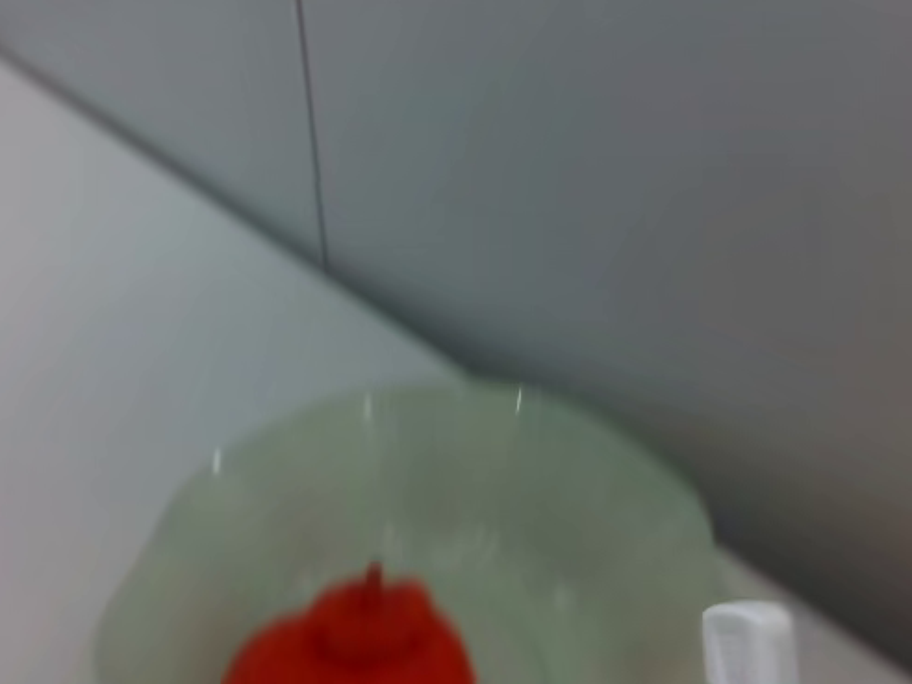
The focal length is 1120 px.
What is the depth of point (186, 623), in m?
0.406
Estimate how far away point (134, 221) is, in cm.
67.2
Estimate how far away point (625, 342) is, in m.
0.496
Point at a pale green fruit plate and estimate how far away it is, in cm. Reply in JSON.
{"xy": [553, 538], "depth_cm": 46.1}
